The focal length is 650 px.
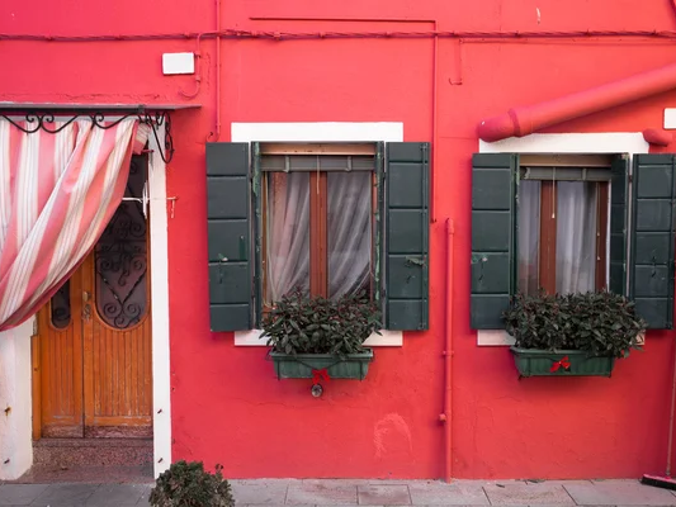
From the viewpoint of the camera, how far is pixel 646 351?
4972 mm

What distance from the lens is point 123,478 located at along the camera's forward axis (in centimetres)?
508

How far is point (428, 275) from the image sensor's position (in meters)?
4.86

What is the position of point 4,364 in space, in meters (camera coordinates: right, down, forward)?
(-2.55, 0.85, 4.99)

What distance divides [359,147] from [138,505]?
3.05 metres

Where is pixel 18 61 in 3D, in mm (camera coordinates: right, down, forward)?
(-2396, -1441, 4892)

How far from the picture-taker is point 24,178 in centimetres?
458

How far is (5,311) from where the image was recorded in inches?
180

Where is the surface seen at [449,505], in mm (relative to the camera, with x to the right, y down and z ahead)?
(786, 1773, 4573)

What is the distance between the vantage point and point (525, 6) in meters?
4.86

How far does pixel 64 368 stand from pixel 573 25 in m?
4.87

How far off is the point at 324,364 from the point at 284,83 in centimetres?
211

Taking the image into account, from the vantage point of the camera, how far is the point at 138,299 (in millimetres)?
5414

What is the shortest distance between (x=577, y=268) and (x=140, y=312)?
11.8 feet

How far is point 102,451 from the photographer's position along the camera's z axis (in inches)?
210

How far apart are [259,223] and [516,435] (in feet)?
8.39

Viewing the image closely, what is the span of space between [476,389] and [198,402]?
214 centimetres

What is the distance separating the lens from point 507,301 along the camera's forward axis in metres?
4.89
